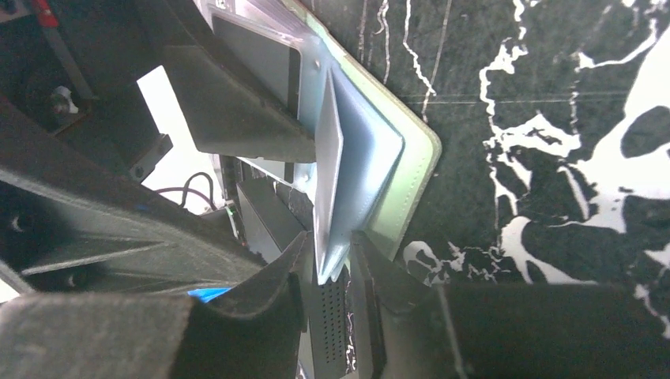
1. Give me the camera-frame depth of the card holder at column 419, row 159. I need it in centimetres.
Approximately 11.2 cm
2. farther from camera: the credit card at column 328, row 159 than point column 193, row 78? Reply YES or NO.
NO
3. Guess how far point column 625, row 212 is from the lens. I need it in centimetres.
Approximately 6.6 cm
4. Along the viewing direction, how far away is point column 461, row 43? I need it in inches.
Approximately 3.6 in
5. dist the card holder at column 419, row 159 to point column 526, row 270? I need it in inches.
Approximately 1.8 in
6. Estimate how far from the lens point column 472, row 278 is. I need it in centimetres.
Approximately 10.9 cm
